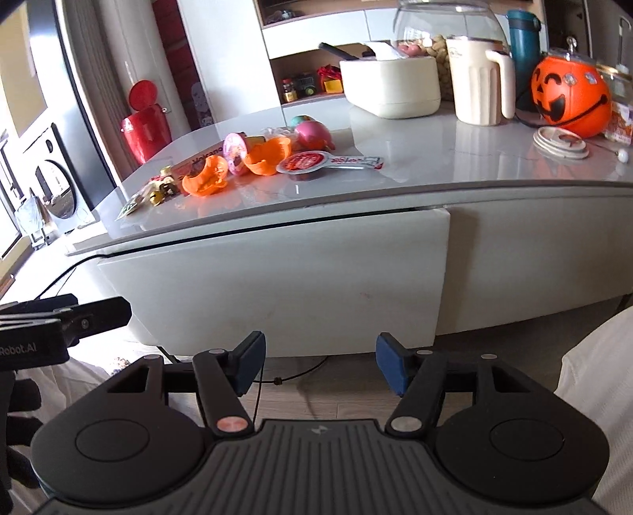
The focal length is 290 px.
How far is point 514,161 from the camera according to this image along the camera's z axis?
0.842ft

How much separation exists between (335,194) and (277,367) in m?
0.43

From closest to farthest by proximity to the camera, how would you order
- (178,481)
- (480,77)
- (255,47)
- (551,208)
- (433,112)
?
1. (178,481)
2. (551,208)
3. (480,77)
4. (433,112)
5. (255,47)

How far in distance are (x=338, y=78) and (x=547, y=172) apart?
5.197 ft

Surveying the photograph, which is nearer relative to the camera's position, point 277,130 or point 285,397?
point 277,130

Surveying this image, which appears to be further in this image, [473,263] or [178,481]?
[473,263]

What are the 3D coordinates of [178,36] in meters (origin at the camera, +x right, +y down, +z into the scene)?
(-0.892, -1.460, 1.250)

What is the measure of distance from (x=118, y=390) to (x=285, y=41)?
172.0cm

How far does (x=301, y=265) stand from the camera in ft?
0.99

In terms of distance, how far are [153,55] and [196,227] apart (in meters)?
1.73

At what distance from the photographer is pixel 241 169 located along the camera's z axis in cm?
33.5

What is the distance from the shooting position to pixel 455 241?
0.927ft

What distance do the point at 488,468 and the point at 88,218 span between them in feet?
2.02

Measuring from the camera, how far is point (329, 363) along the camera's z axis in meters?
0.56

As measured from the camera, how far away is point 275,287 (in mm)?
325

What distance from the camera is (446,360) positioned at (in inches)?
3.34

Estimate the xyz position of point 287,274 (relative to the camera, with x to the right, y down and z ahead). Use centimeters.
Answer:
(-3.6, 0.6, 31.2)

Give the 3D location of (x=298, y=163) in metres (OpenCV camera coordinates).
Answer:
(-0.023, -0.110, 0.295)

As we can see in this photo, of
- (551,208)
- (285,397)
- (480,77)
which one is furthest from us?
(285,397)

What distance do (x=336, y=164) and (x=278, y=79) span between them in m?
1.54

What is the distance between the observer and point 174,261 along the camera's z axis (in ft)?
1.02

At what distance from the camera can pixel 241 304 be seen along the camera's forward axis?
0.35 meters

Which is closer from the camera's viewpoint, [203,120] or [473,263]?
[473,263]
